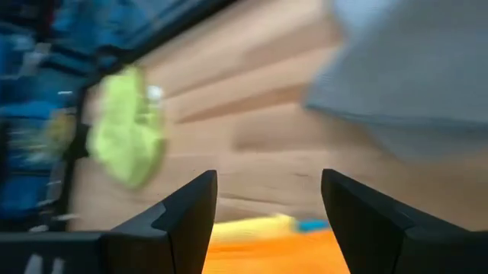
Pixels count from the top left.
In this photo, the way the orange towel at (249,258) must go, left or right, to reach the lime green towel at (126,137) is left.
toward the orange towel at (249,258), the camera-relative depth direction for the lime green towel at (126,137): closer
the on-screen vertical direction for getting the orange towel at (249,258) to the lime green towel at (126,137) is up
